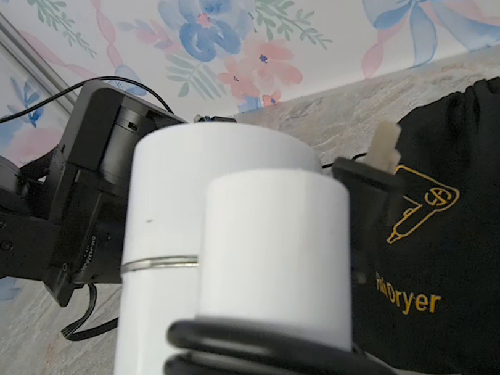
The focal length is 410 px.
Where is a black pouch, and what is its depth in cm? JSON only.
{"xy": [454, 299], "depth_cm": 27.7}
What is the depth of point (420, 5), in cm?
50.7
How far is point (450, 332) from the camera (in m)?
0.27
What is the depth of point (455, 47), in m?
0.53
